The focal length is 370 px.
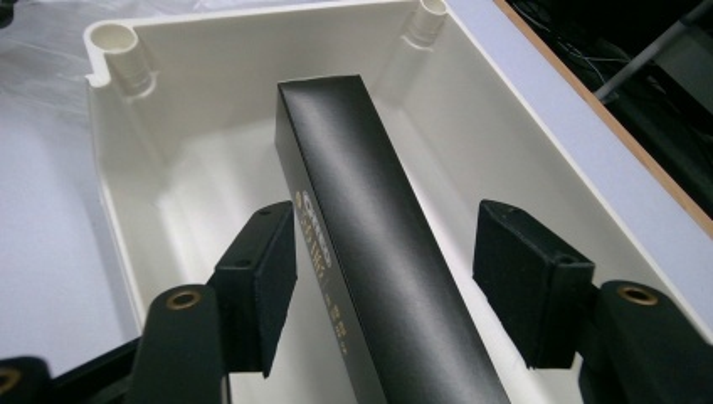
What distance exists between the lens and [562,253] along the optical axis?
72 mm

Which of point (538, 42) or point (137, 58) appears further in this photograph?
point (538, 42)

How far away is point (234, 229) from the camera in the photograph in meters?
0.211

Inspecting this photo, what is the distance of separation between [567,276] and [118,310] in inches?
7.65

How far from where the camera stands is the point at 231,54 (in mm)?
191

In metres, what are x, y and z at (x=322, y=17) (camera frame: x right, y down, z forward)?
(-0.019, -0.101, 0.200)

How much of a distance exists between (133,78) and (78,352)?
12.7cm

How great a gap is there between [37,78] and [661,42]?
193.9cm

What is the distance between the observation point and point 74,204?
194 millimetres

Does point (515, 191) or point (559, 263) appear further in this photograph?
point (515, 191)

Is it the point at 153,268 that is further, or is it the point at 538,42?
the point at 538,42

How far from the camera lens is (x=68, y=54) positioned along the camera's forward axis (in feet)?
0.729

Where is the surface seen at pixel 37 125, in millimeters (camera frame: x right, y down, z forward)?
(-182, -44, 208)

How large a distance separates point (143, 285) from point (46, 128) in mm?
122

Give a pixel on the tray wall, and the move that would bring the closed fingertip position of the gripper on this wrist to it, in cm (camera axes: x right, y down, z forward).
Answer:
[211,76], offset (-8.6, -7.4, 8.3)

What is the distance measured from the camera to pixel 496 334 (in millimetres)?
224

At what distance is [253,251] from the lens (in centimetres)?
7.4

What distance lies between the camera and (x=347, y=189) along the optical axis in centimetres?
17.5

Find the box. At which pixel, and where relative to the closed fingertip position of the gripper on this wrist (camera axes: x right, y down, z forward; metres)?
(353, 159), offset (-0.010, -0.028, 0.072)
